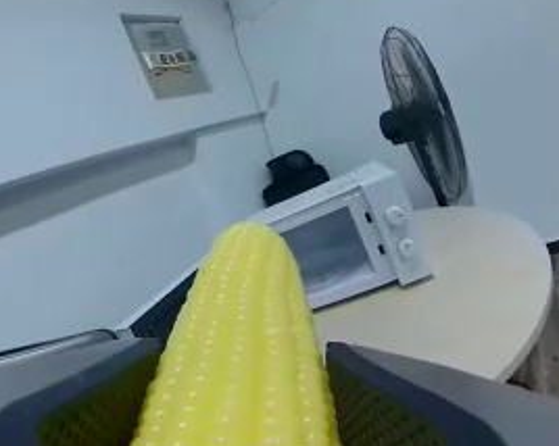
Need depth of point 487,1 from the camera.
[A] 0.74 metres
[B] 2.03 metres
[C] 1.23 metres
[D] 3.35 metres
C

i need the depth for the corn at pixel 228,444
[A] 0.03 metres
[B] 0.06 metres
B

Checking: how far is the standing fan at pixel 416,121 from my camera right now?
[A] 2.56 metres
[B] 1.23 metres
B

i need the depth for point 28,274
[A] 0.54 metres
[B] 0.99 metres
B

